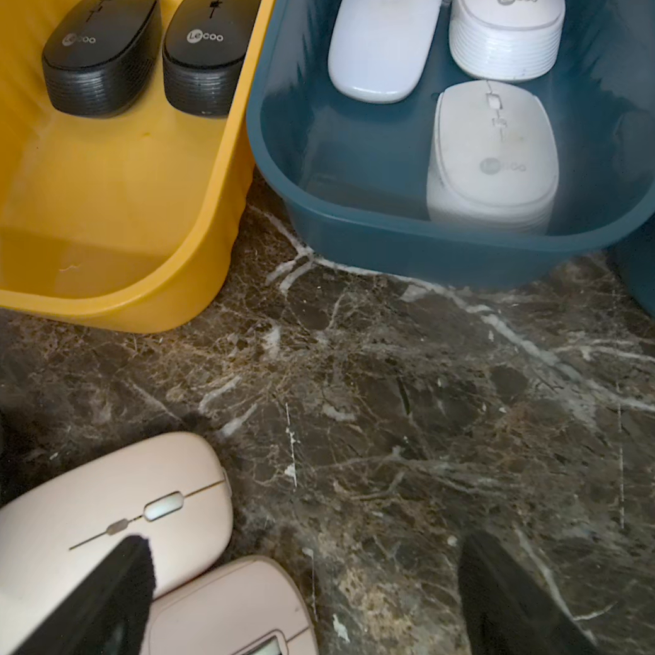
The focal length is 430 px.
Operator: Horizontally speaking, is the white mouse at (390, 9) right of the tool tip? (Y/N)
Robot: Y
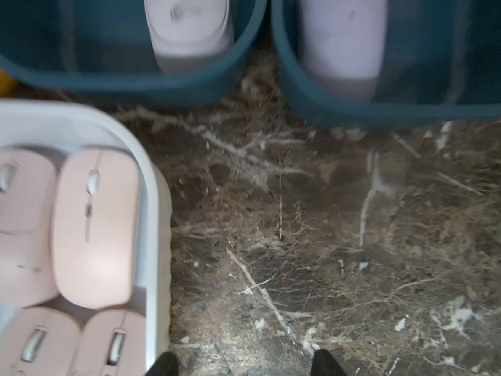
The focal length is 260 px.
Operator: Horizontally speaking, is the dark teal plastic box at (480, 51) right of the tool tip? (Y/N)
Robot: Y
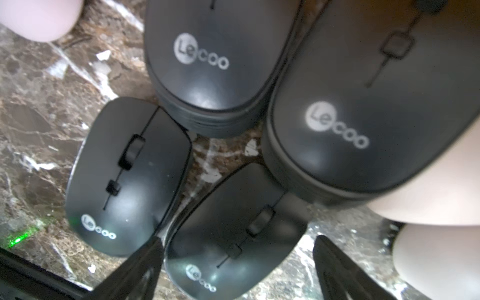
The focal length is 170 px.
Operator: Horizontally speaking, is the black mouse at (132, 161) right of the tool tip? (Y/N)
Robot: N
